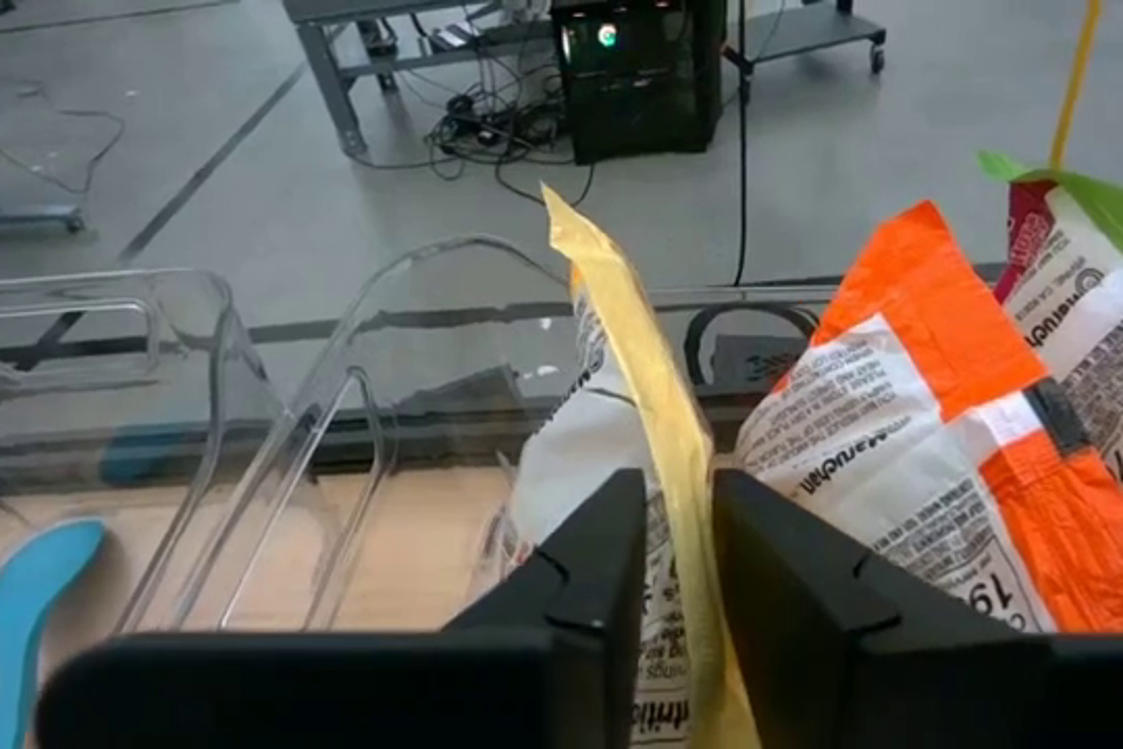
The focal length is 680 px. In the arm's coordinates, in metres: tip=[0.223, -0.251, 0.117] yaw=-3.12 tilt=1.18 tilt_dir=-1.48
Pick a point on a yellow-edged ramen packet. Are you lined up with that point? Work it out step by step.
Yellow-edged ramen packet: pixel (618, 354)
Where the gripper would land, going straight down: (675, 492)
Gap right in the picture: about -0.007 m
Gap up in the picture: about 0.022 m
Picture right, in the arm's axes = (cos(yaw), sin(yaw)) = (cos(-3.12), sin(-3.12)) = (-1.000, -0.022)
Picture up, in the arm's axes = (-sin(yaw), cos(yaw)) = (0.022, -1.000)
Move = gap right * picture right + gap up * picture up = -0.007 * (-1.000, -0.022) + 0.022 * (0.022, -1.000) = (0.007, -0.022) m
New position = tip + move = (0.223, -0.251) + (0.007, -0.022) = (0.230, -0.273) m
Length of the move = sqrt(0.007^2 + (-0.022)^2) = 0.023 m
Lined up (within 0.02 m)? 0.023 >= 0.02, so no
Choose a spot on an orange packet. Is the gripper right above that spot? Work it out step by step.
Orange packet: pixel (961, 458)
Where the gripper would land, going straight down: (675, 492)
Gap right in the picture: about 0.044 m
Gap up in the picture: about -0.001 m
Picture right, in the arm's axes = (cos(yaw), sin(yaw)) = (cos(-3.12), sin(-3.12)) = (-1.000, -0.022)
Picture up, in the arm's axes = (-sin(yaw), cos(yaw)) = (0.022, -1.000)
Move = gap right * picture right + gap up * picture up = 0.044 * (-1.000, -0.022) + (-0.001) * (0.022, -1.000) = (-0.044, 0.000) m
New position = tip + move = (0.223, -0.251) + (-0.044, 0.000) = (0.179, -0.251) m
Length of the move = sqrt((-0.044)^2 + 0.000^2) = 0.044 m
Lined up (within 0.02 m)? 0.044 >= 0.02, so no
